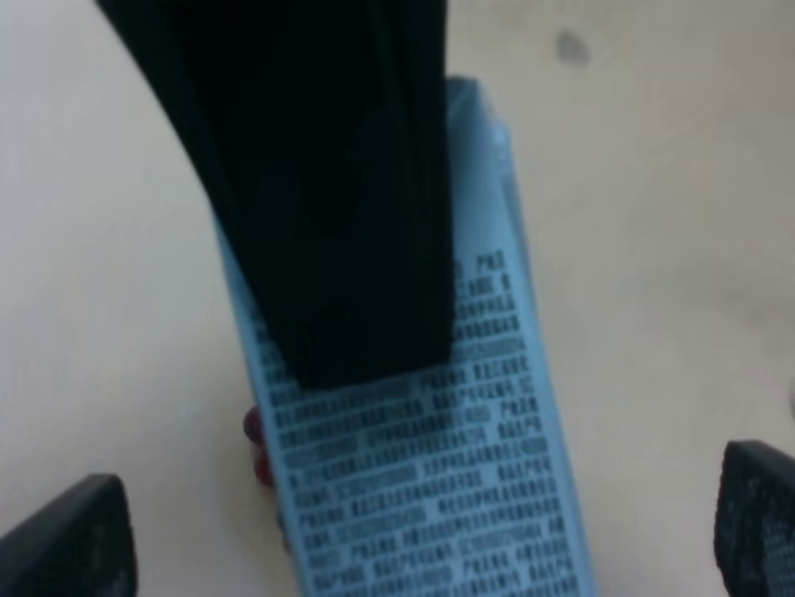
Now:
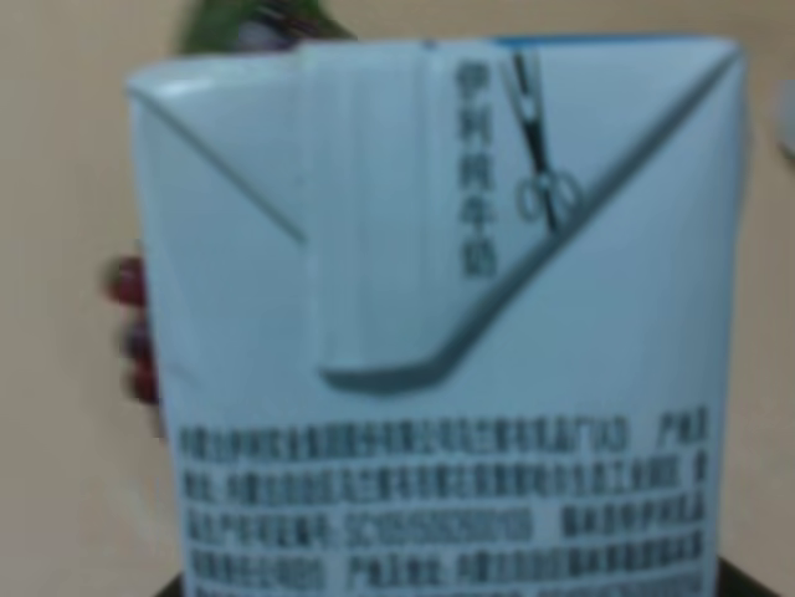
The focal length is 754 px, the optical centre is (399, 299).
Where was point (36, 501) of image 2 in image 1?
[118, 470]
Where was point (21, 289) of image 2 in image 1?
[165, 295]
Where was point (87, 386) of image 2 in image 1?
[192, 389]
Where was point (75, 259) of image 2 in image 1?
[216, 286]
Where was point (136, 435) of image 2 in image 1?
[218, 442]
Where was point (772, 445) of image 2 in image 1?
out of view
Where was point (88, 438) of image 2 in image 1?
[179, 432]
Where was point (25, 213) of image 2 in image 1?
[189, 237]
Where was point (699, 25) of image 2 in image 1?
[749, 274]
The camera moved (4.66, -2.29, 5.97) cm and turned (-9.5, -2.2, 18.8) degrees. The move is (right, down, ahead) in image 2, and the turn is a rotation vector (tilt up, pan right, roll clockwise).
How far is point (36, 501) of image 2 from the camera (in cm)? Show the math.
Same point in image 1: (118, 470)
Lens distortion: small
Without the rotation = (118, 470) rotated by (9.5, 2.2, -18.8) degrees = (205, 416)
Disparity in x = 205 − 36 = 169 px
Pixels from centre = 205 − 399 = -194 px
Depth = (focal length × move right − pixels from centre × move ahead) / disparity = (754 × 4.66 − (-194) × 5.97) / 169 = (3513.64 − (-1158.18)) / 169 = 4671.82 / 169 = 27.6 cm
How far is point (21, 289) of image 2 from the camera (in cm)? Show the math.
Same point in image 1: (165, 295)
Lens distortion: small
Without the rotation = (165, 295) rotated by (9.5, 2.2, -18.8) degrees = (185, 243)
Disparity in x = 185 − 21 = 164 px
Pixels from centre = 185 − 399 = -214 px
Depth = (focal length × move right − pixels from centre × move ahead) / disparity = (754 × 4.66 − (-214) × 5.97) / 164 = (3513.64 − (-1277.58)) / 164 = 4791.22 / 164 = 29.2 cm
